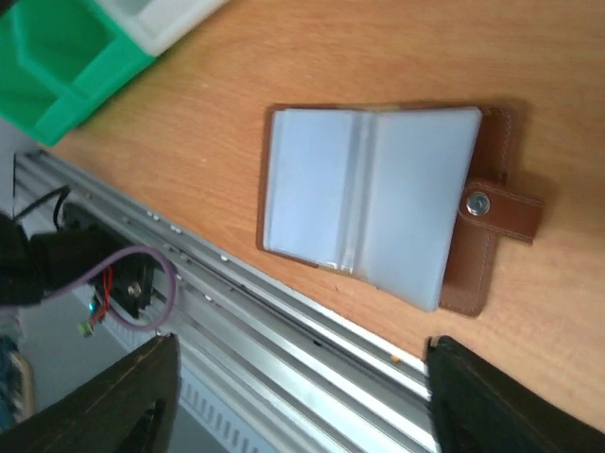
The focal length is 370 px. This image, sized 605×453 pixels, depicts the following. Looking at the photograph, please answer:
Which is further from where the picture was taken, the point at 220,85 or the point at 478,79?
the point at 220,85

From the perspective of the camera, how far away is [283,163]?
24.7cm

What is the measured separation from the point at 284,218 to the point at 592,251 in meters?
0.166

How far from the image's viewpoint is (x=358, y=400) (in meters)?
0.240

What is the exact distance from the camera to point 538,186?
0.168 m

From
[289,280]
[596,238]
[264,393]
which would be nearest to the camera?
[596,238]

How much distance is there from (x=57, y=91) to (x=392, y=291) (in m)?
0.358

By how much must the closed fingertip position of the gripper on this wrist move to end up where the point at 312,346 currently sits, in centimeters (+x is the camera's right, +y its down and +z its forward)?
(0.8, 5.4, 16.8)

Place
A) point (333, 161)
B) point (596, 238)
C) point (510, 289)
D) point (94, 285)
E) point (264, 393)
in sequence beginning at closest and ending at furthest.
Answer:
point (596, 238) → point (510, 289) → point (333, 161) → point (264, 393) → point (94, 285)

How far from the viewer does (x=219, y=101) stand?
0.960ft

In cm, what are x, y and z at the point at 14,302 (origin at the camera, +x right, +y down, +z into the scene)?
(-25.9, 7.2, 33.4)

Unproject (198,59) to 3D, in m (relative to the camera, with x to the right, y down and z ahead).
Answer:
(-0.084, -0.135, 0.304)

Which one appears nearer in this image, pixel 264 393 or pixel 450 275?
pixel 450 275

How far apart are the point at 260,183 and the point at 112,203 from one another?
240 mm

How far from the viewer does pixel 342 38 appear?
8.76 inches

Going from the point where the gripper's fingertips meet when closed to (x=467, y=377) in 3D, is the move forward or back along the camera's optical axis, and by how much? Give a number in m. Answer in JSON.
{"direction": "back", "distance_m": 0.025}

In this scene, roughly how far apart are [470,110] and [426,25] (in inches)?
2.31

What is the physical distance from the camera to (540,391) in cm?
17.5

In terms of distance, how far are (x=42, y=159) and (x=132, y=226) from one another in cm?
28.3

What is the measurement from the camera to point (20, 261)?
12.87 inches

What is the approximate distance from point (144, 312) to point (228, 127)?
0.215 metres

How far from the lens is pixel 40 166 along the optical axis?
0.547m

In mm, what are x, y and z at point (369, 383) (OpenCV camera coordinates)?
(45, 103, 238)

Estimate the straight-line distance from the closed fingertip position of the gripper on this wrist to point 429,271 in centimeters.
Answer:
10.4

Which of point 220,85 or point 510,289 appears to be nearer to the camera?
point 510,289

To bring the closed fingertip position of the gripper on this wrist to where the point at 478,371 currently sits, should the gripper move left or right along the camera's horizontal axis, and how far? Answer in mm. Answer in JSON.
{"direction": "right", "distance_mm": 33}

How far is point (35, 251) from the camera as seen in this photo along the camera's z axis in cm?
35.7
